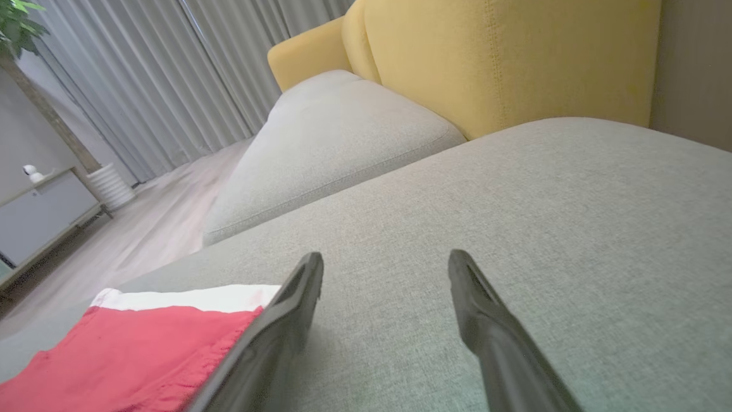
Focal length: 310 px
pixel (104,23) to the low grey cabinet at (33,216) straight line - 2.07 m
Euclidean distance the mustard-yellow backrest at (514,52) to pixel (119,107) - 4.04 m
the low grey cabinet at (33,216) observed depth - 2.02 m
